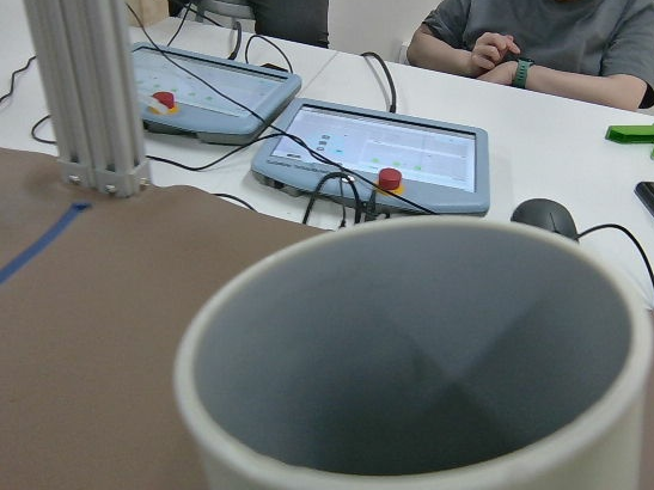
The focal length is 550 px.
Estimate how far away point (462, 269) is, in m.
0.140
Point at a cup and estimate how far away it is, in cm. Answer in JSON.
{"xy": [413, 353], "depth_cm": 14.9}
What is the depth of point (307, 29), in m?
1.300
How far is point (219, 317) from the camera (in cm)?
11.7
